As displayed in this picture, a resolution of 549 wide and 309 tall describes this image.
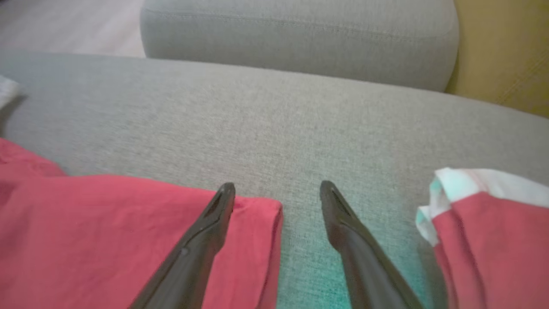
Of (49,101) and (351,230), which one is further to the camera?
(49,101)

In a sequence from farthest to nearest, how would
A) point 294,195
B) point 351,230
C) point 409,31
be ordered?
point 409,31
point 294,195
point 351,230

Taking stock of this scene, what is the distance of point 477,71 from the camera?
0.299 meters

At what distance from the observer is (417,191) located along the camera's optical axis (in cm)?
13.4

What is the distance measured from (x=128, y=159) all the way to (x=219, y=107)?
0.083 metres

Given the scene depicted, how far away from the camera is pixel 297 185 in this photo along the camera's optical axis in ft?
0.457

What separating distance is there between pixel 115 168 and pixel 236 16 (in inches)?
11.95

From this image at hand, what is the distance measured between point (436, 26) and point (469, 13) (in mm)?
94

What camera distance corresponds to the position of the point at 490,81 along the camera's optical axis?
279 millimetres

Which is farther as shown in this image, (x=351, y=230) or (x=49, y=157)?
(x=49, y=157)

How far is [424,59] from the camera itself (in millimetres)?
292

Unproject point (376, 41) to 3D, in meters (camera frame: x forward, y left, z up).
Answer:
(0.291, -0.142, 0.182)

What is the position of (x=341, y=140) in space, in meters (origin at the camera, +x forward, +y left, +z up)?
(0.160, -0.050, 0.023)

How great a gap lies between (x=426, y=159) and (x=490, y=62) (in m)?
0.273

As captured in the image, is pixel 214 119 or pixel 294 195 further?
pixel 214 119

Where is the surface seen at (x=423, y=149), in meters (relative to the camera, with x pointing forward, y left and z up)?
(0.154, -0.110, 0.016)

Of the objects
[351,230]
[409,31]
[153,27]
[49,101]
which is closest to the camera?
[351,230]

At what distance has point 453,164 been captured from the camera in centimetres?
14.6

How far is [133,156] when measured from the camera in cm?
15.8

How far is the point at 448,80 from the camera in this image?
0.309 metres

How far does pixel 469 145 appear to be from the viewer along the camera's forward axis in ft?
0.519

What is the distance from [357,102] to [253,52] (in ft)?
0.750

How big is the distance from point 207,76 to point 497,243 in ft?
0.799
